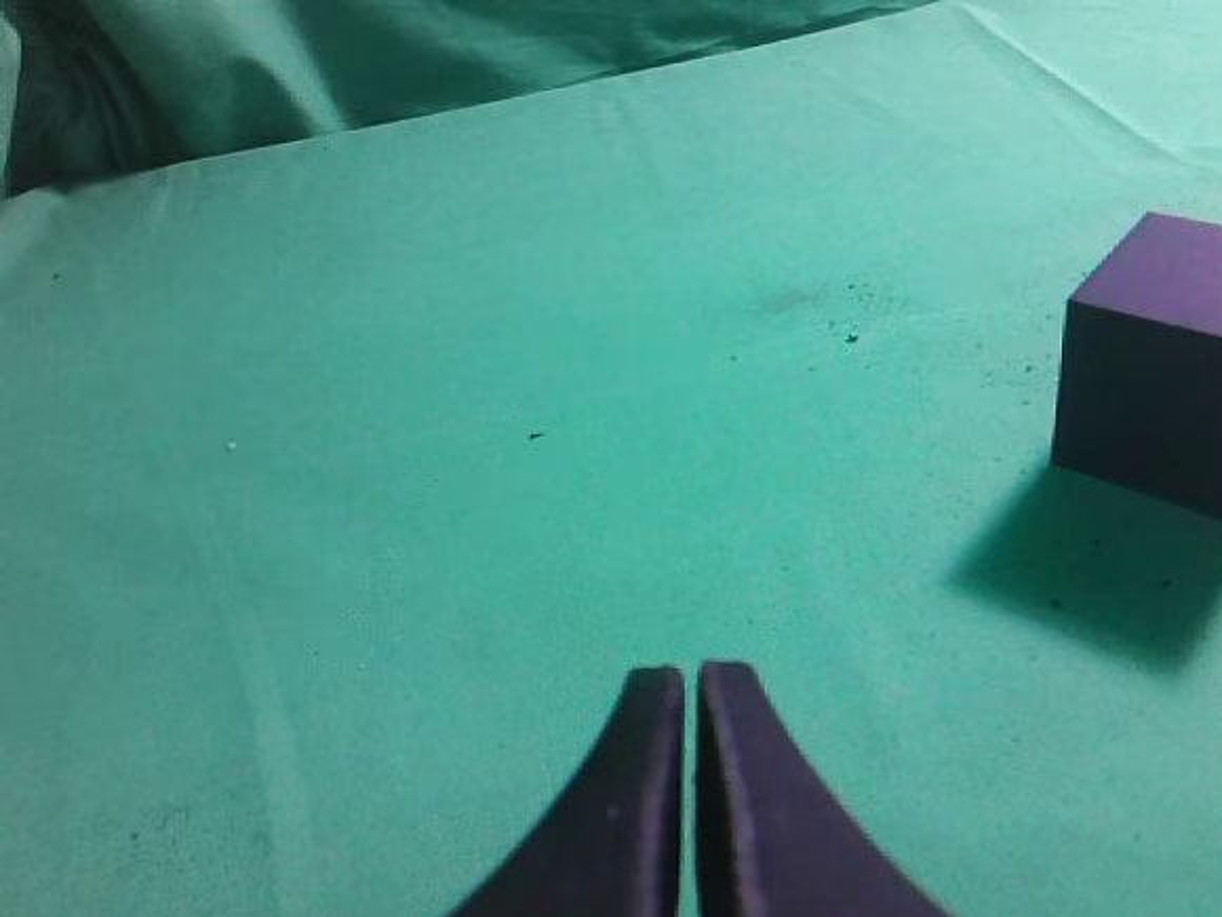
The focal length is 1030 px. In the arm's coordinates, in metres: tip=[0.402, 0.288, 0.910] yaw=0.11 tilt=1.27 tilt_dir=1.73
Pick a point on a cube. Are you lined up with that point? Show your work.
Cube: pixel (1201, 388)
Going straight down, the gripper lands: below the picture
Offset right in the picture ≈ 0.131 m
Offset up in the picture ≈ 0.165 m
Picture right, in the arm's axes = (cos(yaw), sin(yaw)) = (cos(0.11), sin(0.11)) = (0.994, 0.110)
Picture up, in the arm's axes = (-sin(yaw), cos(yaw)) = (-0.110, 0.994)
Move = offset right × picture right + offset up × picture up = 0.131 × (0.994, 0.110) + 0.165 × (-0.110, 0.994) = (0.112, 0.178) m
Goal = tip + move = (0.402, 0.288) + (0.112, 0.178) = (0.514, 0.466) m
Length of the move = √(0.112² + 0.178²) = 0.210 m
Lined up (within 0.02 m)? 0.210 ≥ 0.02, so no
